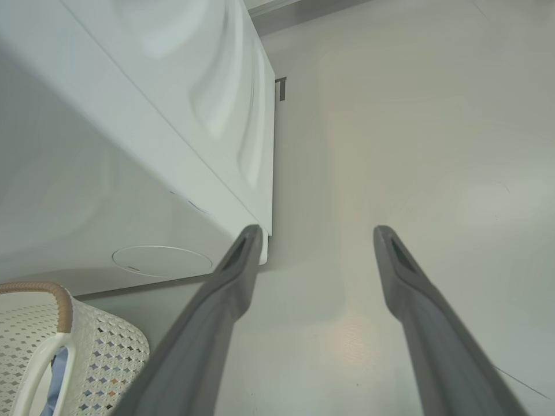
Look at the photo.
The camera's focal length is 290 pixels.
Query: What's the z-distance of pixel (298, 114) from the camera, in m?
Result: approx. 0.584 m
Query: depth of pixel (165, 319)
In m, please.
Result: approx. 0.401 m
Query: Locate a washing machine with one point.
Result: (52, 145)
